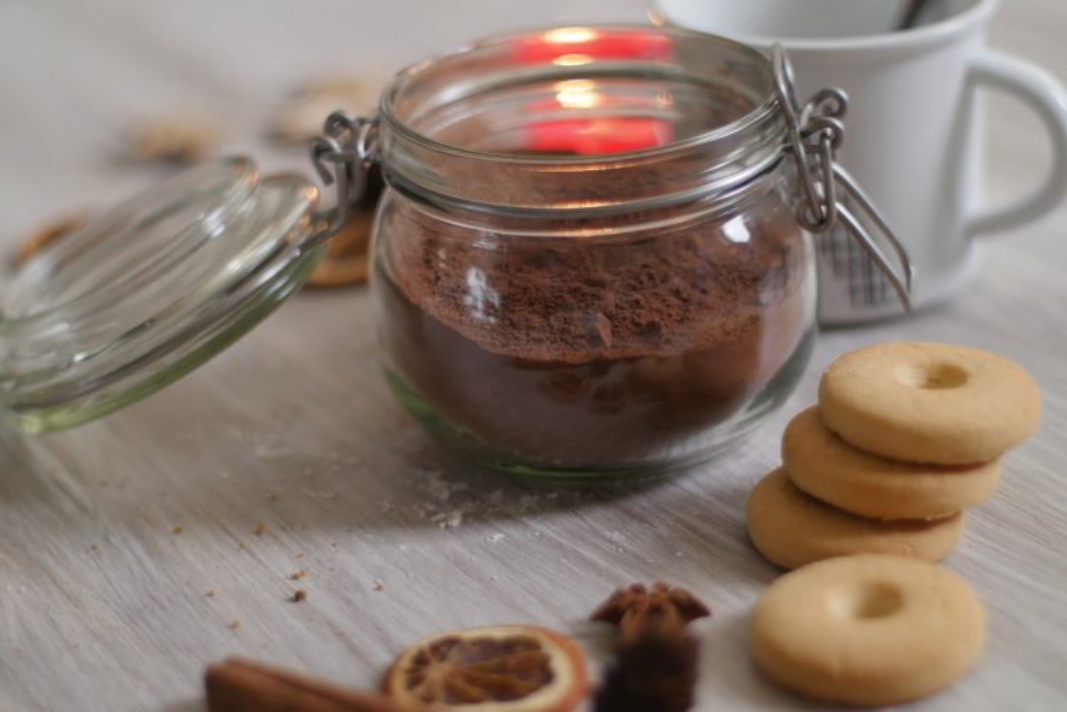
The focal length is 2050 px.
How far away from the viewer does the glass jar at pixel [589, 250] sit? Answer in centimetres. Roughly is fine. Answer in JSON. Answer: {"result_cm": 47}
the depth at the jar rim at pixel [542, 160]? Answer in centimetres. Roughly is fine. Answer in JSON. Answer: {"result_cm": 46}
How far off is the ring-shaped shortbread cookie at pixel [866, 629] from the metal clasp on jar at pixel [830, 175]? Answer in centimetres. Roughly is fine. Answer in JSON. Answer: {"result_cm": 12}
